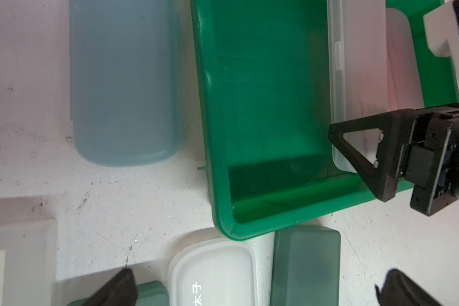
lateral correction for the storage box at pixel column 219, row 112:
Left
sideways offset of the blue-grey translucent case at pixel column 125, row 53 from fingertips:
Left: 10.1 cm
the blue-grey translucent case at pixel column 125, row 53 up/down offset (gripper frame):
Up: 5.5 cm
Hand cam up/down from the gripper axis for the storage box at pixel column 219, row 112:
Up
